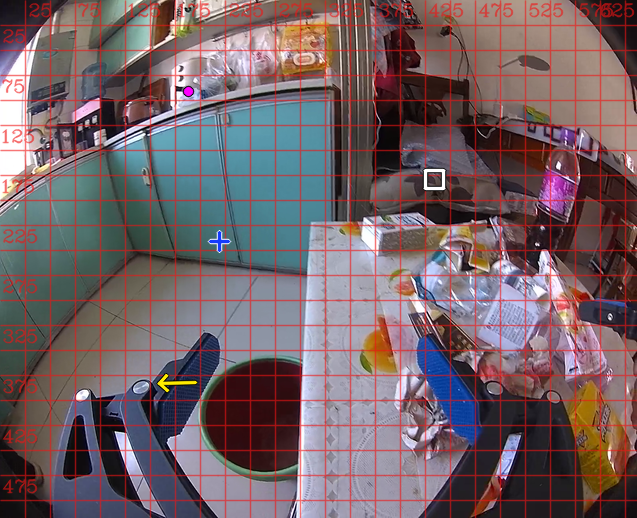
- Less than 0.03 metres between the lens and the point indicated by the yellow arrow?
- Nope.
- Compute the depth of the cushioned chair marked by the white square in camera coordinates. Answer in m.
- 0.664 metres.
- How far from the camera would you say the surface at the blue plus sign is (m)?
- 1.037 metres.
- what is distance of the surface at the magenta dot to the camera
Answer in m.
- 0.648 metres.
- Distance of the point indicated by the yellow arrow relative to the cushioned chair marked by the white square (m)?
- 0.792 metres.
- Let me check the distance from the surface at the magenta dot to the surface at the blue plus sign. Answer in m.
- 0.673 metres.
